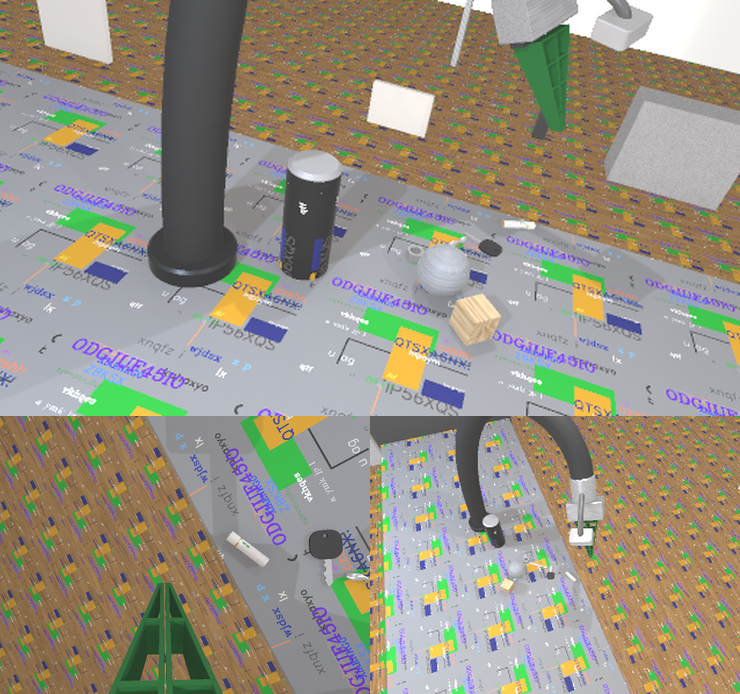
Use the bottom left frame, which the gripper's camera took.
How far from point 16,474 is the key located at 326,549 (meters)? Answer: 1.369 meters.
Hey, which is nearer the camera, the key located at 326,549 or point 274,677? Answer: The key located at 326,549.
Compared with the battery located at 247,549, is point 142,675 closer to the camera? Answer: No.
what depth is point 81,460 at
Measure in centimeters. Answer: 108.3 centimeters.
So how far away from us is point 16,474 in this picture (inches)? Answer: 45.1 inches.
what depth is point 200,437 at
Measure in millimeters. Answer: 249 millimeters.
